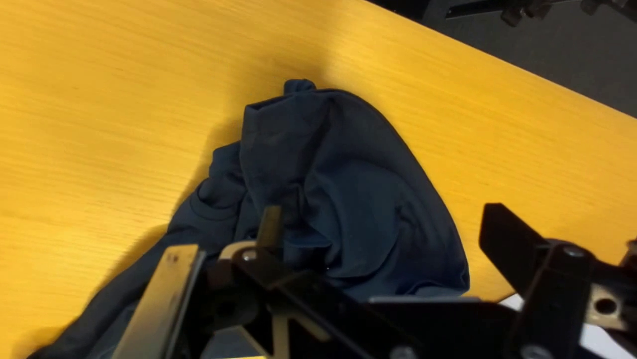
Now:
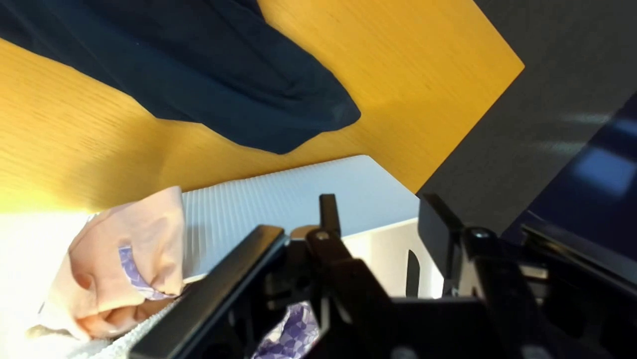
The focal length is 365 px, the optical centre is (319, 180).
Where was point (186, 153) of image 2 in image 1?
hidden
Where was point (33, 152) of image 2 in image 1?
out of view
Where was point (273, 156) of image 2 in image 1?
hidden
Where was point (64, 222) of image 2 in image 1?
out of view
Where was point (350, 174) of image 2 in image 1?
hidden
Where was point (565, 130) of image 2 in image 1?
out of view
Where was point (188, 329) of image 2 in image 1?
on the gripper
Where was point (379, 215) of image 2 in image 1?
out of view
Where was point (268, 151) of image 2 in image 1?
hidden
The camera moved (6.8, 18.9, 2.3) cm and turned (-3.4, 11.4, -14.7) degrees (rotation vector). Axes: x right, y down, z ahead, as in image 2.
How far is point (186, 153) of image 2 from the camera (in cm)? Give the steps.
Match in image 1: hidden, so can't triangulate
Depth by eye ≈ 41.1 cm
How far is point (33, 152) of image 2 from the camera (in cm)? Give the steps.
Match in image 1: out of view, so can't triangulate
Depth by eye ≈ 36.4 cm
